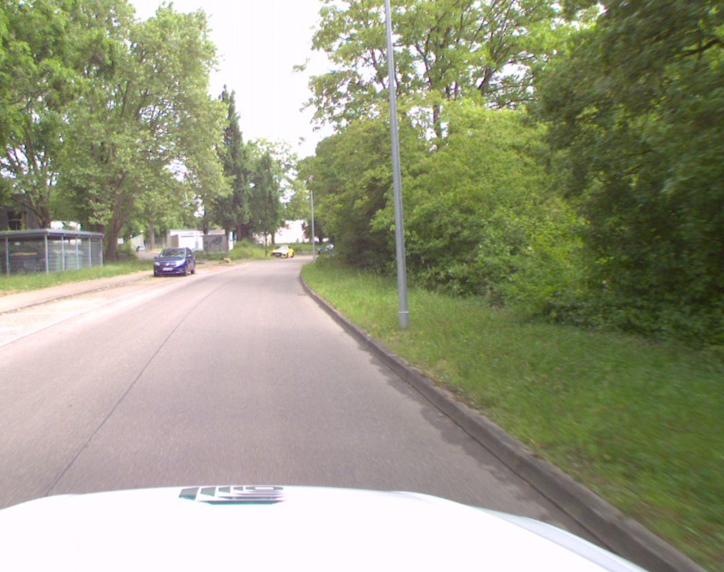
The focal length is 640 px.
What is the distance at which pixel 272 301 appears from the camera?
17.9 m

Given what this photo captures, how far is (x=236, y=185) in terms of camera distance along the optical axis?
49.9 metres

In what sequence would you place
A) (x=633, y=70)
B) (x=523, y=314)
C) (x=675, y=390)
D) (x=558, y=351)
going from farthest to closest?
(x=523, y=314) → (x=558, y=351) → (x=633, y=70) → (x=675, y=390)

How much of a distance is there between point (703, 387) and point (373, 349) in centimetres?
423

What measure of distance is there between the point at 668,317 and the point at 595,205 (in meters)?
1.71

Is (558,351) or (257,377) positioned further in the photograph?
(558,351)

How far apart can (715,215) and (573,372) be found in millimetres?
3132

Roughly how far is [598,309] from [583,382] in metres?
4.14

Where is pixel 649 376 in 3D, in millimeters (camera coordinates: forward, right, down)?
(6605, 2494, 787)

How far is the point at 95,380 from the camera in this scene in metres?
7.18

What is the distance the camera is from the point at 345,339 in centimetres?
1088

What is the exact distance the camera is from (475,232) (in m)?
14.3

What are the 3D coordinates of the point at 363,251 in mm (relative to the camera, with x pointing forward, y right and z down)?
(29193, -198, -1575)

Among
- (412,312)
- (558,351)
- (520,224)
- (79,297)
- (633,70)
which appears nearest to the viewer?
(633,70)

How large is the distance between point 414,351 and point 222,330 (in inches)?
183

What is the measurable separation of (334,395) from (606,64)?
467 centimetres

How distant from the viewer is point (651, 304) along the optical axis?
9.71m

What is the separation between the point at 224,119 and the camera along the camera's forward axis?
46.7m

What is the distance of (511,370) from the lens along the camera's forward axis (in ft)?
22.0

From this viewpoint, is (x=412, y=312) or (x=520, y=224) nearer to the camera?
(x=412, y=312)

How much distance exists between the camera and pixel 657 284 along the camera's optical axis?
9.71 meters

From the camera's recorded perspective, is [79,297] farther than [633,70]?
Yes

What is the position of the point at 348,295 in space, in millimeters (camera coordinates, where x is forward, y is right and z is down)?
(15707, -474, 219)
